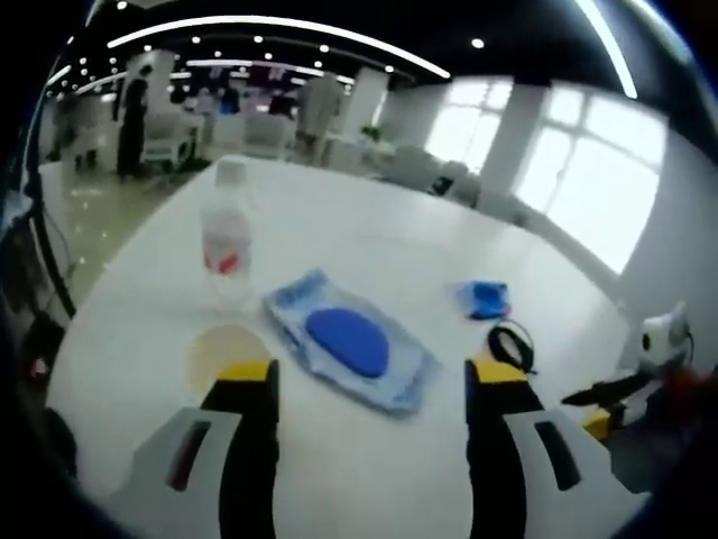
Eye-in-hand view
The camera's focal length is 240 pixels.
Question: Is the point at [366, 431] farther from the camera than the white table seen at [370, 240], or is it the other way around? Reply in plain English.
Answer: the white table seen at [370, 240]

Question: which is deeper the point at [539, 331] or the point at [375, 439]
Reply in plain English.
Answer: The point at [539, 331] is farther.

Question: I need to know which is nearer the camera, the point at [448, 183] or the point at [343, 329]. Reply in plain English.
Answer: The point at [343, 329] sits closer.

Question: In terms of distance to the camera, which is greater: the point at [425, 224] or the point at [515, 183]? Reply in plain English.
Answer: Probably the point at [515, 183].

